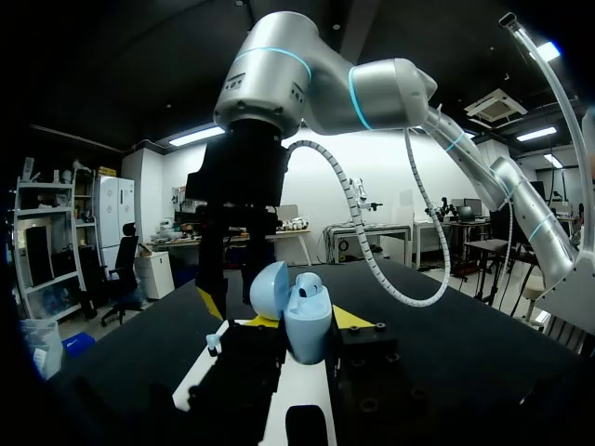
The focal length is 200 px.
**Is the point at <287, 132> more distant from the camera than 90 millimeters?
(a) Yes
(b) No**
a

**How far away from the viewer does the point at <229, 247> sit?
(a) 1236 millimeters
(b) 2659 millimeters**
b

**Verify: the point at <299, 110> has smaller depth from the camera than the point at <182, 268>.
(a) Yes
(b) No**
a

**What's the depth of the point at <196, 176> in this frame?
(a) 157 millimeters
(b) 1114 millimeters
(c) 580 millimeters
(d) 302 millimeters**
a

**What depth would a depth sensor at the camera report for the point at <418, 385>?
(a) 244 millimeters
(b) 71 millimeters
(c) 132 millimeters**
c

**How far from the camera would you say the point at <286, 106> is?
(a) 150 millimeters
(b) 96 millimeters**
a

**Any idea how far the point at <182, 268> is from the point at <196, 176>?
(a) 864 millimeters
(b) 5737 millimeters
(c) 3053 millimeters
(d) 1624 millimeters**
c

